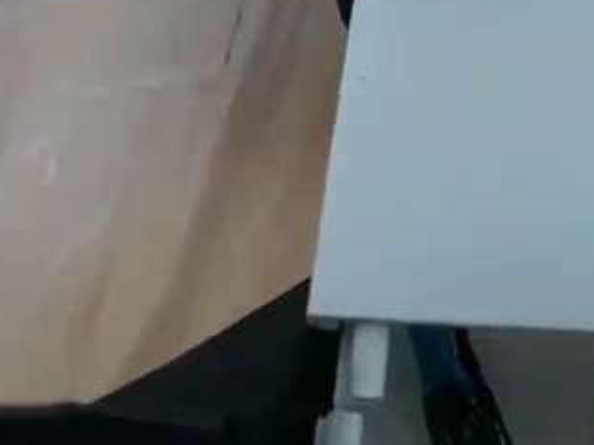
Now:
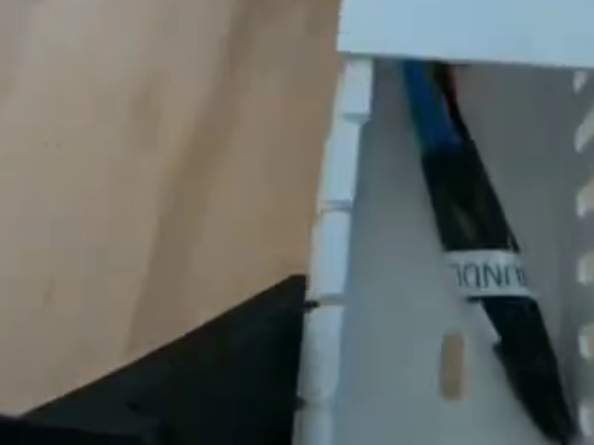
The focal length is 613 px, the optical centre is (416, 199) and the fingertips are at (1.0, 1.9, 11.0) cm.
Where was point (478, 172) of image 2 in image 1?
[493, 433]
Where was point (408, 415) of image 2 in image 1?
out of view
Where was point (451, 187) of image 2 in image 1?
[458, 444]
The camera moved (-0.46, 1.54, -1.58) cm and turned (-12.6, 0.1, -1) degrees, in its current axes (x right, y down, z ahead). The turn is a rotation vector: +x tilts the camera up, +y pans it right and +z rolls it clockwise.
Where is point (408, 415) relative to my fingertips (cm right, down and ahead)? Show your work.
Same point in image 1: out of view, so can't triangulate
Depth by eye ≈ 11.9 cm
Right of the camera = (x − centre x) × depth ÷ focal length = (408 − 416) × 11.9 ÷ 613 = -0.2 cm
Down from the camera = (y − centre y) × depth ÷ focal length = (415 − 199) × 11.9 ÷ 613 = 4.2 cm
From the fingertips = (right, down, depth) − fingertips = (-0.2, 4.2, 11.9) − (1.0, 1.9, 11.0) = (-1.2, 2.3, 0.9) cm
Between the fingers? no
